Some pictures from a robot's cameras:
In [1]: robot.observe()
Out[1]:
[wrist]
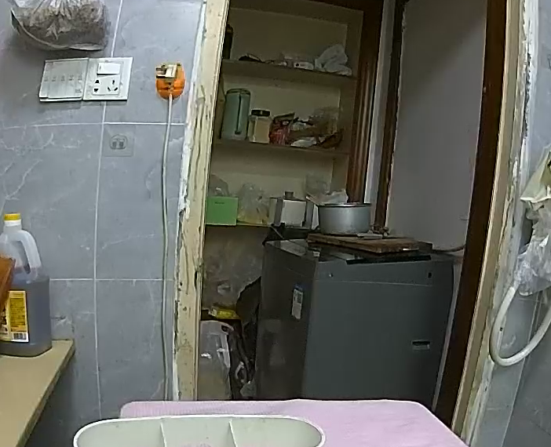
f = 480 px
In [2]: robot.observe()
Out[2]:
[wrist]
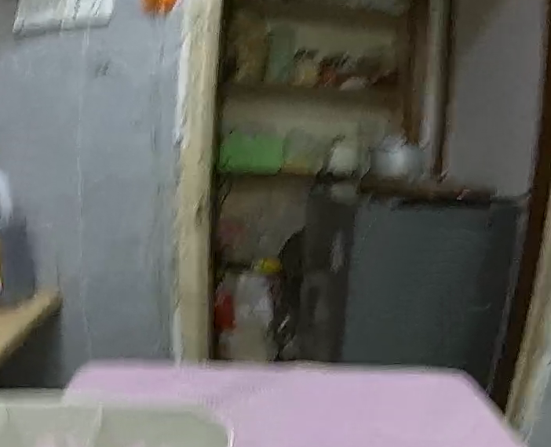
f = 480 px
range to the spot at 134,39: 2.4 feet.
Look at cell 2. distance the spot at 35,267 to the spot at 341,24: 5.8 feet.
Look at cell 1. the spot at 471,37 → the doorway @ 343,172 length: 3.2 feet.
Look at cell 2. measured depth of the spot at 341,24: 6.8 feet.
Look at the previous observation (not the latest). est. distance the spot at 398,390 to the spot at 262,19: 6.0 feet.
